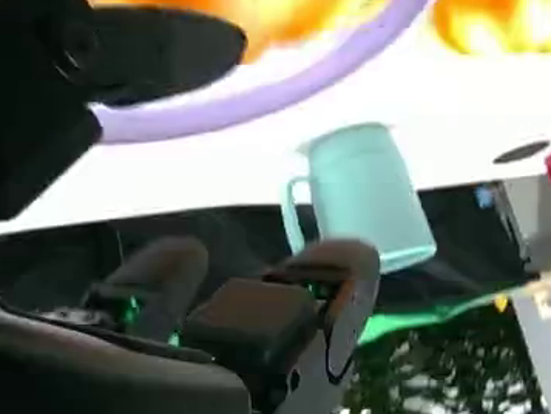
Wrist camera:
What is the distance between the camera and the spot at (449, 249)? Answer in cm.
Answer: 98.9
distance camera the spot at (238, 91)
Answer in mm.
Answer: 296
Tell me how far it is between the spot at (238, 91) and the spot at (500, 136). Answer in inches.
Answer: 12.3
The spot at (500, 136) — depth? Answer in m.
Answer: 0.526
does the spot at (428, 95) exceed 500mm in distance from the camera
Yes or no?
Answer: No.
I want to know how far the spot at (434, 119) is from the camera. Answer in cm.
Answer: 44.8
